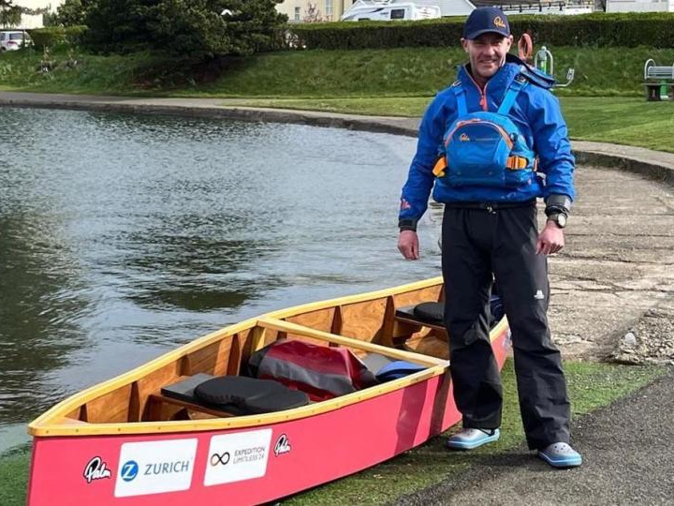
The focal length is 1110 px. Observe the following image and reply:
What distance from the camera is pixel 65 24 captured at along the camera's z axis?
223 ft

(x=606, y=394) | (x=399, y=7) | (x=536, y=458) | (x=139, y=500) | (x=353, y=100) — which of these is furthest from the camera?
(x=399, y=7)

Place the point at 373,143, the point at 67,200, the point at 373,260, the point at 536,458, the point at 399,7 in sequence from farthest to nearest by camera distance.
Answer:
the point at 399,7 → the point at 373,143 → the point at 67,200 → the point at 373,260 → the point at 536,458

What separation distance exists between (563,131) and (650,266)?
18.2 feet

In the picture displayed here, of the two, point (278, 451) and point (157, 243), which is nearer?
point (278, 451)

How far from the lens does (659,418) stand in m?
5.55

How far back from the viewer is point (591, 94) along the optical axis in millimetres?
31537

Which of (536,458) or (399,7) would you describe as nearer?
(536,458)

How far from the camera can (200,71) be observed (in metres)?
40.2

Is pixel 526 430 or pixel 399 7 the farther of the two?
pixel 399 7

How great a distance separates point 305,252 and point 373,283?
1.75m

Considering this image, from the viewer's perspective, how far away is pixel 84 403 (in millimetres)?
4497

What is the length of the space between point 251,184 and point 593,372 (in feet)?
38.7

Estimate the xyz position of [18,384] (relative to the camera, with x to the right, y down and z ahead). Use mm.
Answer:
(-2147, 886, 7443)

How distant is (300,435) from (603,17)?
34.3m

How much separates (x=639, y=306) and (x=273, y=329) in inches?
139

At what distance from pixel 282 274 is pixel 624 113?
15.3 m

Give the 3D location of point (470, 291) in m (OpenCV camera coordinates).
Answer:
(0.61, 0.18, 5.02)

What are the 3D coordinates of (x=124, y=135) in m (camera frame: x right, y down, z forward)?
(-4.87, -2.70, 25.39)

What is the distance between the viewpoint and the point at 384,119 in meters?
27.4

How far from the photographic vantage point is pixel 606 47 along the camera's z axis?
36.2 metres

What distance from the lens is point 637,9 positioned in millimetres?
43973

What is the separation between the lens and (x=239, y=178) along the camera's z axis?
1845cm
